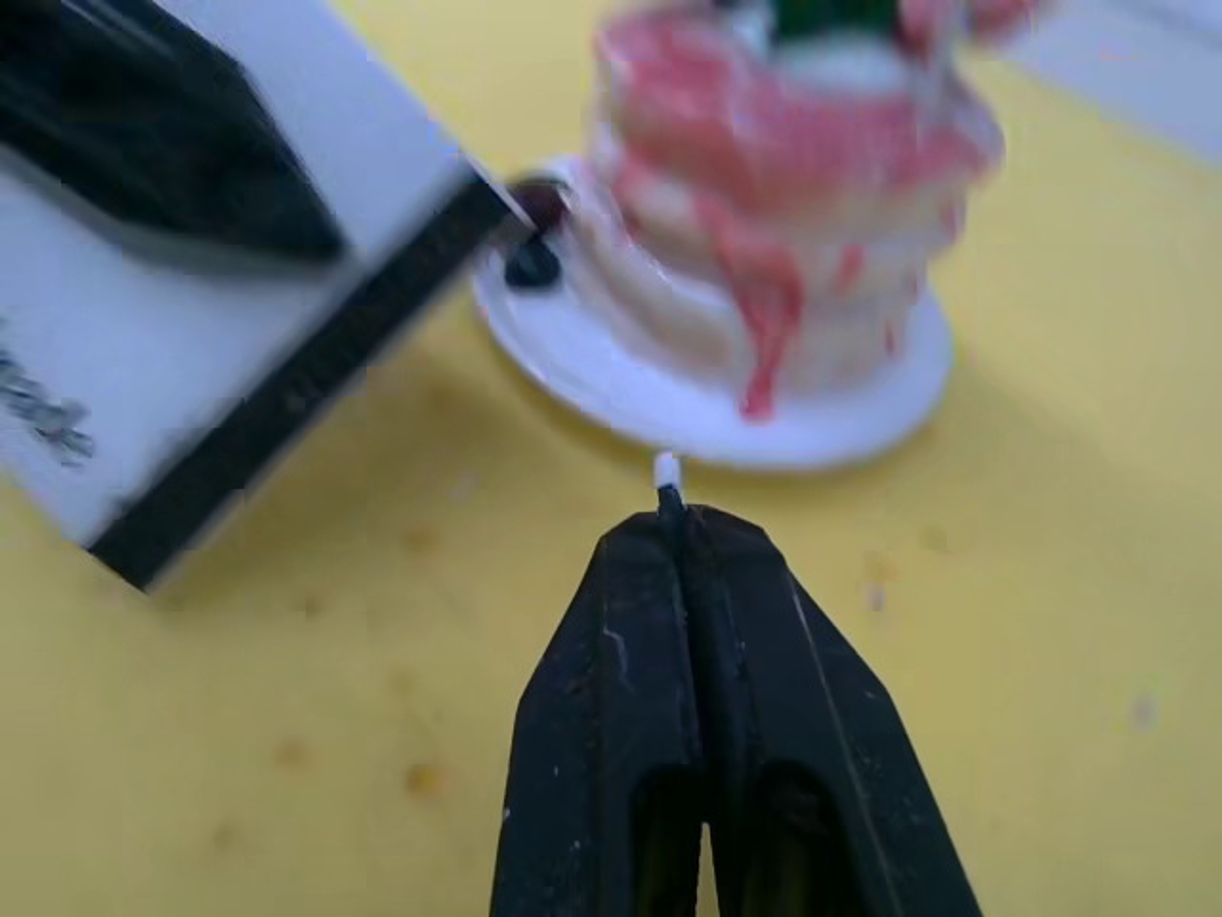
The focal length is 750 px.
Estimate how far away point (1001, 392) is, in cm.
19.7
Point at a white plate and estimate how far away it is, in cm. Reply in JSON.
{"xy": [548, 335], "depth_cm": 16.3}
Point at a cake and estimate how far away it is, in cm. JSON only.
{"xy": [766, 195], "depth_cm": 12.9}
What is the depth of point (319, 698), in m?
0.115
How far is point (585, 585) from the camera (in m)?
0.076
